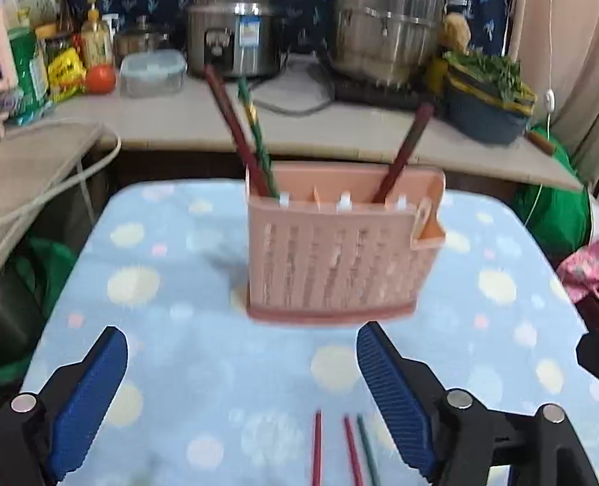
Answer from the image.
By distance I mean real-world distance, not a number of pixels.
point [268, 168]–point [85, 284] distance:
252 mm.
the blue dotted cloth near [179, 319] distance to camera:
347 mm.
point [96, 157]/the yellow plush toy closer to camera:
Not in the image.
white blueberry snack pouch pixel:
Not in view.
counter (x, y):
[179, 118]
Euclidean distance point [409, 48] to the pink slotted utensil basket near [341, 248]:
602 mm.
